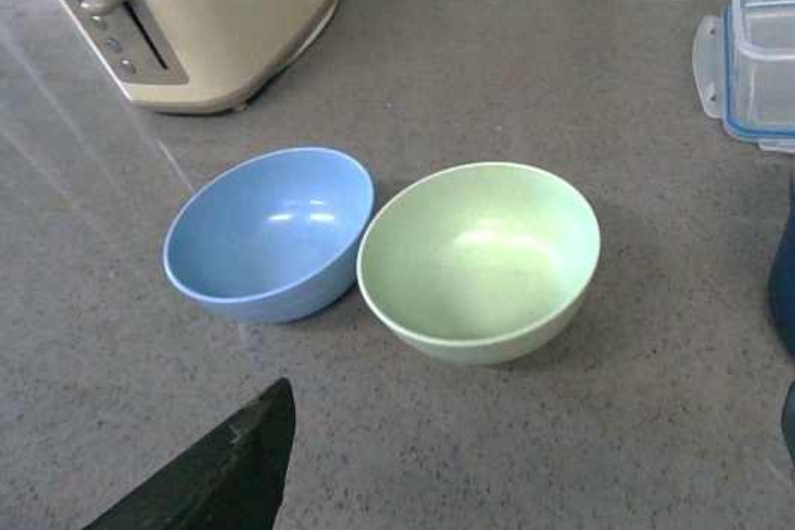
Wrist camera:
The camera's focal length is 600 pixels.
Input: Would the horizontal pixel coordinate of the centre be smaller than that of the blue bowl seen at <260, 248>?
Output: No
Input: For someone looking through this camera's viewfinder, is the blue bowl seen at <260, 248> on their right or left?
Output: Left
